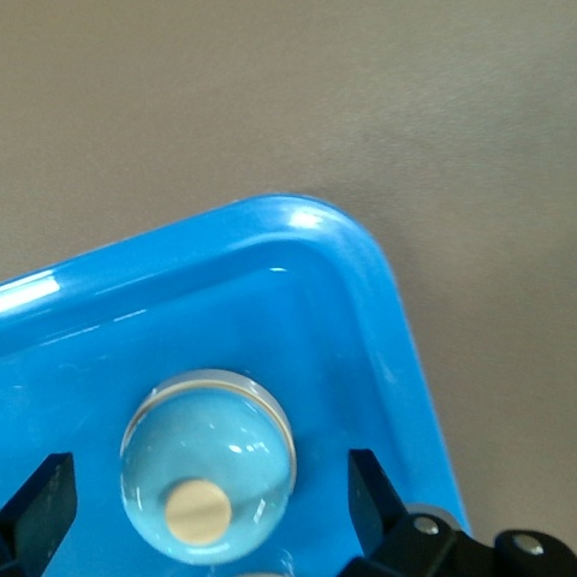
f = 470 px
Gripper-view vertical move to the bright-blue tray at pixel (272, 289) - Up
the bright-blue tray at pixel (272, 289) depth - 6.8 inches
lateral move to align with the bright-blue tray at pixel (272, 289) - 0.9 inches to the right
